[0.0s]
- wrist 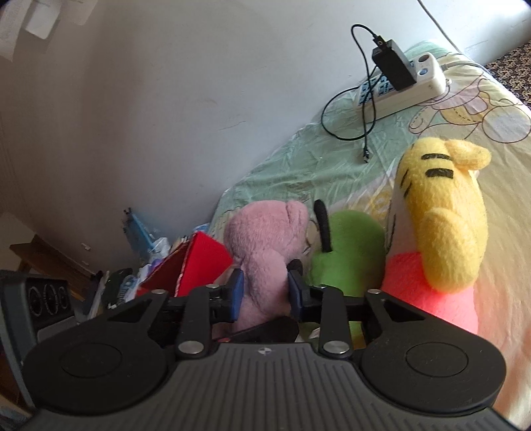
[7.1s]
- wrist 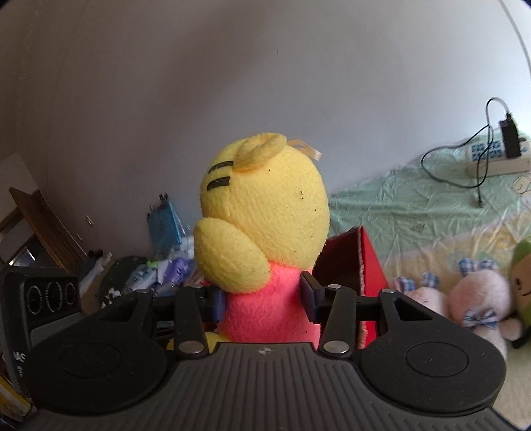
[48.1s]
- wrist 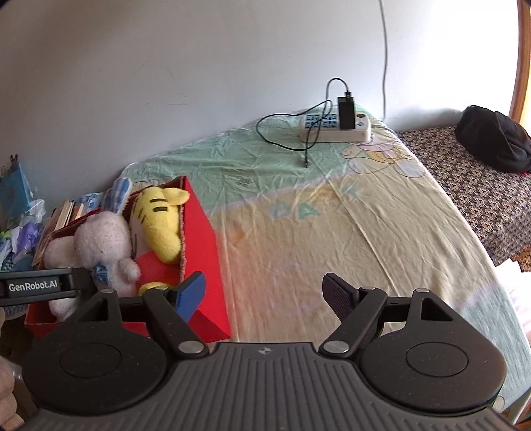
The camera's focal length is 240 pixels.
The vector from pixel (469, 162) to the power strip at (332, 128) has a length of 0.488 m.
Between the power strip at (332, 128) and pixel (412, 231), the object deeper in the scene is the power strip at (332, 128).
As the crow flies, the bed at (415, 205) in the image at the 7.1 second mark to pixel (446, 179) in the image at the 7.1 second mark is 0.100 m.
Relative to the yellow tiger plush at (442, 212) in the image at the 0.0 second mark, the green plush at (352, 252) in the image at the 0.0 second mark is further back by 0.077 m.
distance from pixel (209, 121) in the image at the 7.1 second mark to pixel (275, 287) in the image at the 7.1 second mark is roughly 0.691 m
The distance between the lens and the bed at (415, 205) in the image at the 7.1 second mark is 0.429 m.
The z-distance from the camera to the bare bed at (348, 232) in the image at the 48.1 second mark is 0.363 m.
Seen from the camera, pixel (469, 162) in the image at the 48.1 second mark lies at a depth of 0.563 m.
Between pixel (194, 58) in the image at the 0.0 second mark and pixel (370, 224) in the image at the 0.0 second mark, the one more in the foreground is pixel (370, 224) in the image at the 0.0 second mark.
